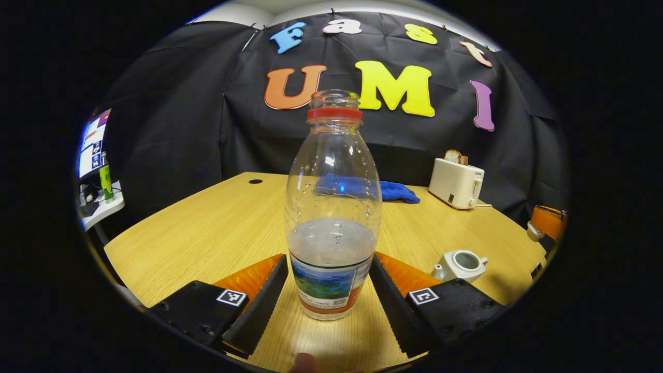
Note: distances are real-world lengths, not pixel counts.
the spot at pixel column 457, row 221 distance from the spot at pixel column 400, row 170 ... 35.0 cm
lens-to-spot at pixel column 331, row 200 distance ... 8.8 cm
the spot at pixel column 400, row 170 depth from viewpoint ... 64.6 cm
